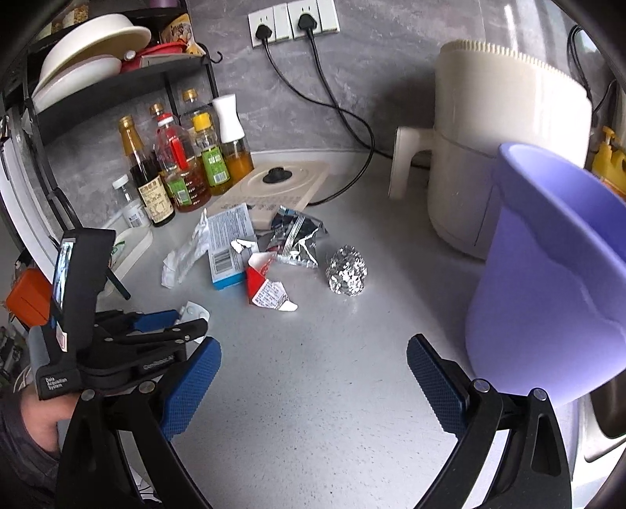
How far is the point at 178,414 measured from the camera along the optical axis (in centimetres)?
6.1

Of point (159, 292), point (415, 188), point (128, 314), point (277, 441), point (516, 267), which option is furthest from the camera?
point (415, 188)

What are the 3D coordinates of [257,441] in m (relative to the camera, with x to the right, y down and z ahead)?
(-0.045, 0.138, 0.152)

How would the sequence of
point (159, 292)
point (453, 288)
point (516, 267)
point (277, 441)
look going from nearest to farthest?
point (516, 267), point (277, 441), point (453, 288), point (159, 292)

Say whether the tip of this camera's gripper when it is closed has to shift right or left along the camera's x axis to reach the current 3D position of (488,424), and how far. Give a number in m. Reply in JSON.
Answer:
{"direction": "right", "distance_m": 0.050}

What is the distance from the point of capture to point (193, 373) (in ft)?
0.26

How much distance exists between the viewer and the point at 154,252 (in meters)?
0.36

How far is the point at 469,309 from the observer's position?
19.2cm

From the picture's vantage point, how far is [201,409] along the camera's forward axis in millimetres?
173

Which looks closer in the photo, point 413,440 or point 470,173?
point 413,440

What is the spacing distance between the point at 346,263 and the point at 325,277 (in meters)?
0.05

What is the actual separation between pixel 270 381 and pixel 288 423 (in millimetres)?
41

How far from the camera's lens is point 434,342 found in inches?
7.65

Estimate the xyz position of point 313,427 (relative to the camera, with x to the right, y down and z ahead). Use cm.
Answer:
(0.0, 12.4, 15.8)

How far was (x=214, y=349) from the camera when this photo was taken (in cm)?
9.9

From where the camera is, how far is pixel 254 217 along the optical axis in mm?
332

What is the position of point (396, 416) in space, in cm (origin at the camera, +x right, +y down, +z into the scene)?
(6.6, 11.6, 15.4)

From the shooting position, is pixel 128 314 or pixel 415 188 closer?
pixel 128 314

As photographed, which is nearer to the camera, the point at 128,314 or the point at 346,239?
the point at 128,314

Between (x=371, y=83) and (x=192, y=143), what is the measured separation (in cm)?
36.6

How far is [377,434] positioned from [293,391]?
0.08 m

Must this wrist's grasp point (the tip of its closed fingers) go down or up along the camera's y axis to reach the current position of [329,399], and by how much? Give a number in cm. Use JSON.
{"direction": "down", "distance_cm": 7.0}

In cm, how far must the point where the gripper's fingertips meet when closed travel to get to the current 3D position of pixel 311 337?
9.4

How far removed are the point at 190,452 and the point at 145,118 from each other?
657 mm

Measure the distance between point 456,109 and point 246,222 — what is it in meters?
0.28

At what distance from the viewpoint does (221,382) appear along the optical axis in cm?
19.3

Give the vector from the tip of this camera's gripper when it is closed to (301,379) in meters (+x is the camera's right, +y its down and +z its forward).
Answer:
(-0.012, 0.058, 0.061)
